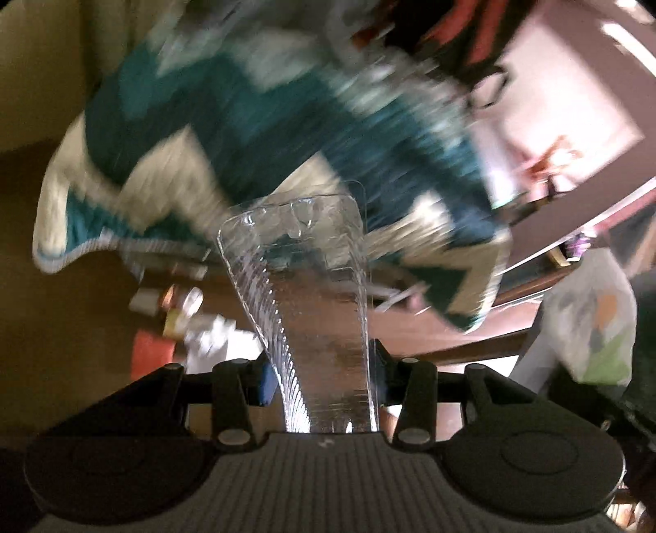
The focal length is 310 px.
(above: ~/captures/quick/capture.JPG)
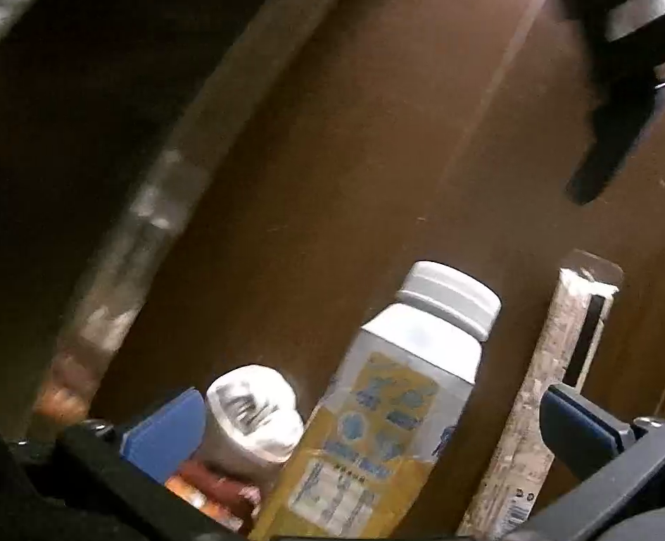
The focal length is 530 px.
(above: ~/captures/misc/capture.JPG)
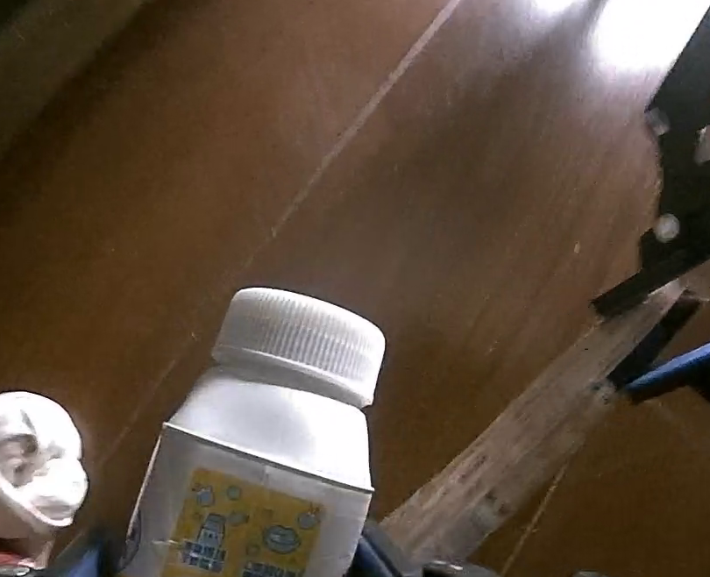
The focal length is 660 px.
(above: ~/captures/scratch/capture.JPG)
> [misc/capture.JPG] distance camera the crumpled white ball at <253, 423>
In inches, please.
The depth at the crumpled white ball at <253, 423> is 8.7 inches.
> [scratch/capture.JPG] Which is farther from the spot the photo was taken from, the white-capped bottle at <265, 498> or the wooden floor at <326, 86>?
Between the white-capped bottle at <265, 498> and the wooden floor at <326, 86>, the greater distance from the camera belongs to the wooden floor.
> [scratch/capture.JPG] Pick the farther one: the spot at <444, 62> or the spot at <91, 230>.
Of the two, the spot at <444, 62> and the spot at <91, 230>, the farther is the spot at <444, 62>.
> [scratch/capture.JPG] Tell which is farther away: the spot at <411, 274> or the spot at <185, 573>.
Of the spot at <411, 274> and the spot at <185, 573>, the more remote from the camera is the spot at <411, 274>.
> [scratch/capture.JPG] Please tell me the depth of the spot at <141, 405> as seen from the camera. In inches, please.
The spot at <141, 405> appears at a camera distance of 8.5 inches.
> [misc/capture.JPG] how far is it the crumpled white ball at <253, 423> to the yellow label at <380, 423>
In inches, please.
A straight line from the crumpled white ball at <253, 423> to the yellow label at <380, 423> would be 2.3 inches long.
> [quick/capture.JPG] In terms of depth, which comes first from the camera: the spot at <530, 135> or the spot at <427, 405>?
Between the spot at <530, 135> and the spot at <427, 405>, the one that comes first in depth is the spot at <427, 405>.
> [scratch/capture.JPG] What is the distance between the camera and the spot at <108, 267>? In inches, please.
The picture puts the spot at <108, 267> at a depth of 9.0 inches.
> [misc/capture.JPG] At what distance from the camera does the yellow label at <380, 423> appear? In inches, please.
Seen from the camera, the yellow label at <380, 423> lies at a depth of 7.7 inches.
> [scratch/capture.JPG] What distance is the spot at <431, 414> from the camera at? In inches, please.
The spot at <431, 414> lies at roughly 9.4 inches from the camera.
